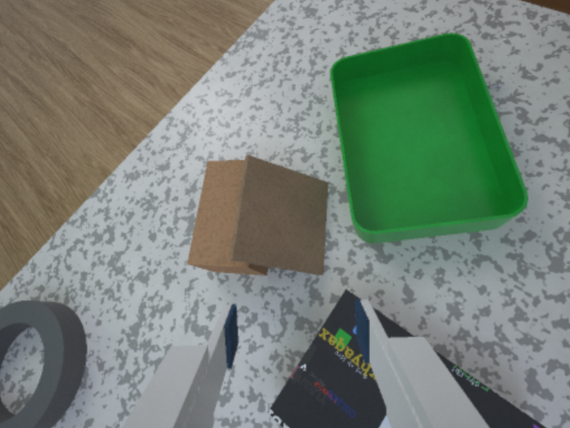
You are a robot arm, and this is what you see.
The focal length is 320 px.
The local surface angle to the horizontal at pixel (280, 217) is 45°.
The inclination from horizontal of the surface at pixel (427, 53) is 90°.
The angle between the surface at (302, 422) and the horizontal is 0°.
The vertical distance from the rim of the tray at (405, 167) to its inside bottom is 1.2 inches.
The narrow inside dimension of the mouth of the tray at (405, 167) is 4.5 inches.
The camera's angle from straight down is 23°.
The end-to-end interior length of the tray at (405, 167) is 6.5 inches.
